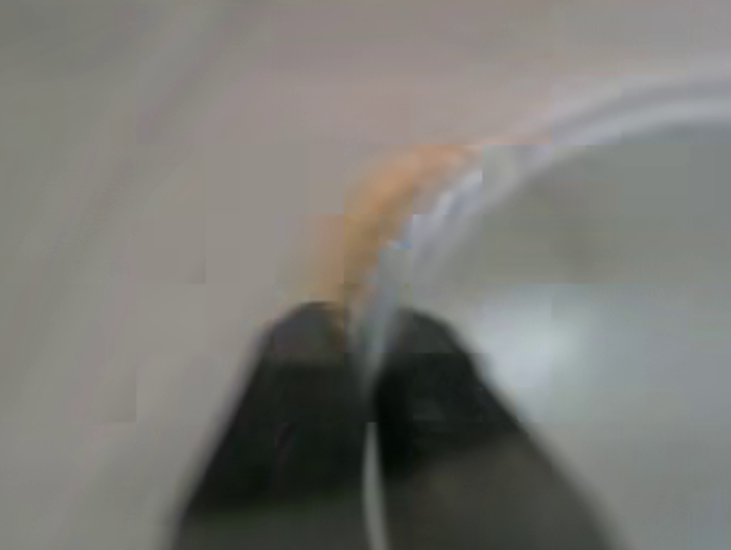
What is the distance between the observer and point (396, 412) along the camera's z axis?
0.076 metres

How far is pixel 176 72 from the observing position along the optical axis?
160mm

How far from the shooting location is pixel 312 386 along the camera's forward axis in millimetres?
74

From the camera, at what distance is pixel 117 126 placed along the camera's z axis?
0.522ft

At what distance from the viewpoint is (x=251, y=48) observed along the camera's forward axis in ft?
0.535

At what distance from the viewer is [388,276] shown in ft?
0.308

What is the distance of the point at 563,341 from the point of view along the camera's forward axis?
127mm

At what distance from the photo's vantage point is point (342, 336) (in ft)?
0.275

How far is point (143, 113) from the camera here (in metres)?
0.160
